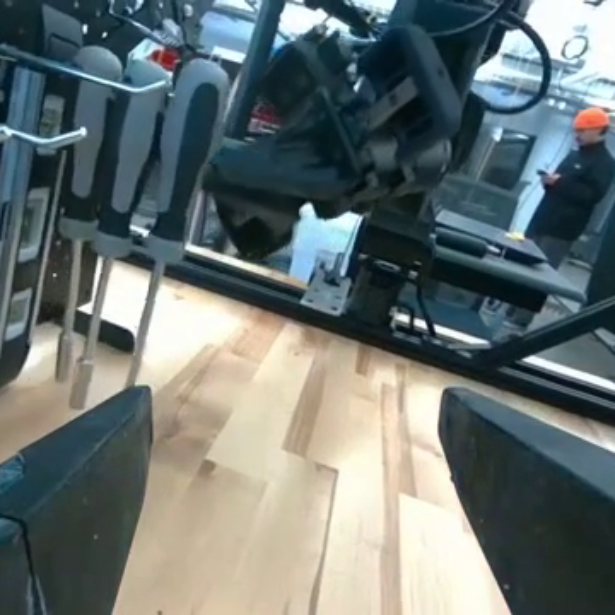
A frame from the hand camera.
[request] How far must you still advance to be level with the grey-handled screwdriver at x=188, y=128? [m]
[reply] 0.195
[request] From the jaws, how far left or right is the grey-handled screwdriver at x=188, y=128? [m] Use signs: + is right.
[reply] -0.041
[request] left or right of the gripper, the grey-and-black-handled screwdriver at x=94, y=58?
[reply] left
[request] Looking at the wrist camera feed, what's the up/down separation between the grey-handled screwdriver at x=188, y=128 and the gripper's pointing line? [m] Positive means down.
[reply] -0.047
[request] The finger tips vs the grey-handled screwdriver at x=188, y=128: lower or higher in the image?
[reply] lower
